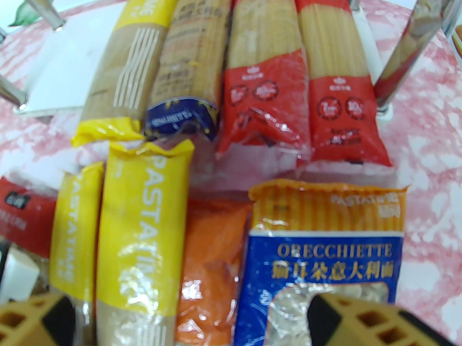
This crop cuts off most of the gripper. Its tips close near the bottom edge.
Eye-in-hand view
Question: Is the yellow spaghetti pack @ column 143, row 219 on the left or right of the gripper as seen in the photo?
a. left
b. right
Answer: a

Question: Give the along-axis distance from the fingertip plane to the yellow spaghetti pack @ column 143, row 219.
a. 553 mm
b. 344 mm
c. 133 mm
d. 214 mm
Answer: c

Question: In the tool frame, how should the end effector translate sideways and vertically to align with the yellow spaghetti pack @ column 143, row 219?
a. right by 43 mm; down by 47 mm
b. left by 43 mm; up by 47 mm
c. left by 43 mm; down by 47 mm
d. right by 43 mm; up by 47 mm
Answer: c

